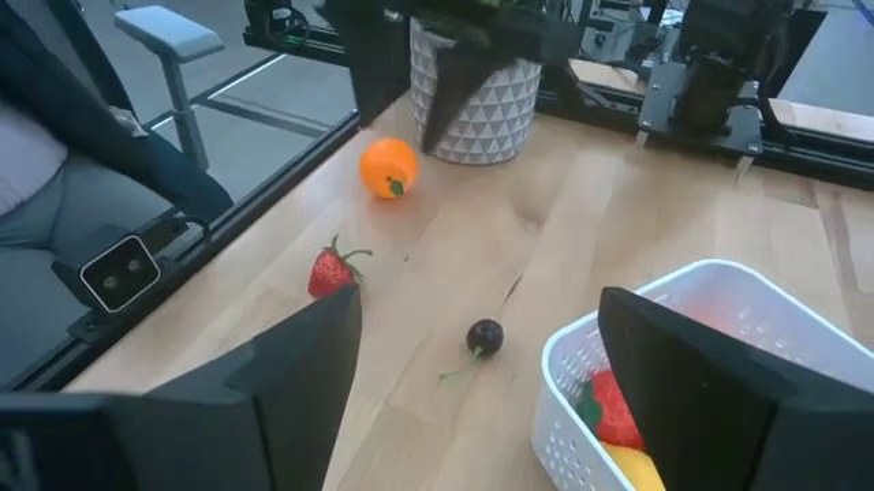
Prompt: If the robot finishes with the strawberry at (x=335, y=273) and moves on to the potted plant, is its sideways motion in the image to the right or left?
a: right
b: left
Response: a: right

Prompt: If the strawberry at (x=335, y=273) were moved to the other side of the potted plant, which way would it travel in the picture, right or left?
a: left
b: right
Response: b: right

